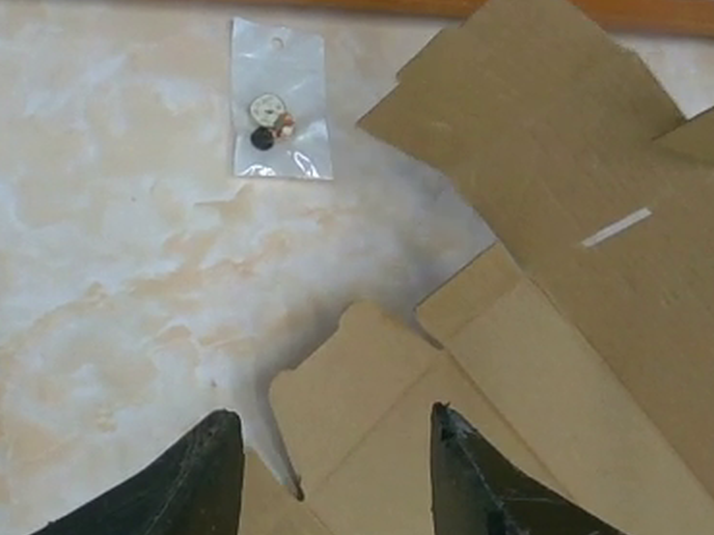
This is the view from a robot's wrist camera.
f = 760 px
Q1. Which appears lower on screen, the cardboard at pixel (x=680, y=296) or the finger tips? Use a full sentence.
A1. The finger tips are lower in the picture.

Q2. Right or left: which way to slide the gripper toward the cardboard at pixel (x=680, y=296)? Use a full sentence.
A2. To line up with the cardboard at pixel (x=680, y=296), the gripper must shift right.

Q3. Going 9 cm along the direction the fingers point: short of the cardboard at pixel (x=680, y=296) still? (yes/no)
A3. Yes.

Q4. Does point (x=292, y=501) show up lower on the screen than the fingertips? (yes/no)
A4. Yes.

